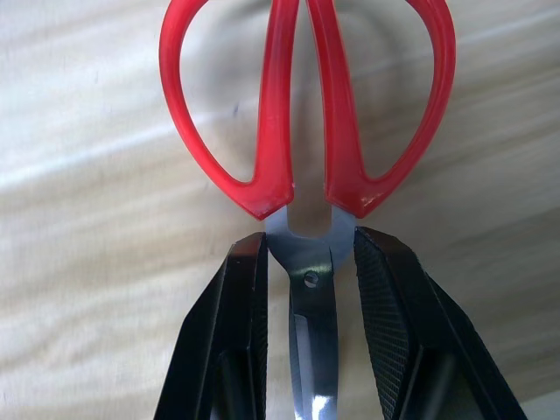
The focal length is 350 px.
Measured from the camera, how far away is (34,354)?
0.13 metres

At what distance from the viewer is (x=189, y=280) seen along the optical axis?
0.410 ft

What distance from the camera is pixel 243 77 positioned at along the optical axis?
127mm

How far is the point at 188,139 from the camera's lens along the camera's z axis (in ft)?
0.37

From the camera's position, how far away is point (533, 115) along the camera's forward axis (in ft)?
0.42

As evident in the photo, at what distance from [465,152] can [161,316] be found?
0.412 ft

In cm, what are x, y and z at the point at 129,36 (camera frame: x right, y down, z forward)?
(-5.8, -6.9, 13.4)

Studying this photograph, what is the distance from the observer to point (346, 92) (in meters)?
0.09

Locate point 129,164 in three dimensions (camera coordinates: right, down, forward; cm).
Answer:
(-5.6, -1.8, 13.1)

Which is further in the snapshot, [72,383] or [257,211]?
[72,383]

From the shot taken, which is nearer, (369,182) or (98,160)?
(369,182)

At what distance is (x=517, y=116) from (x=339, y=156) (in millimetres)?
84

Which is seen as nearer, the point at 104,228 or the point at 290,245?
the point at 290,245

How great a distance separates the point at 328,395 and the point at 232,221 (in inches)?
2.54

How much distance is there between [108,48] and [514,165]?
162mm

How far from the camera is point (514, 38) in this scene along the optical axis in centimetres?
12.8

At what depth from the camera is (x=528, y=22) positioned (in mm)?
129

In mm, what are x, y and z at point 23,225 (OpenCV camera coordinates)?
(-96, 5, 129)

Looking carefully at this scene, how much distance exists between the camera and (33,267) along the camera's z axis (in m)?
0.13

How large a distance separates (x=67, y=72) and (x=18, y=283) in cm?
8.3

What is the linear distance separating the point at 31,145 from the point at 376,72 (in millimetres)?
133
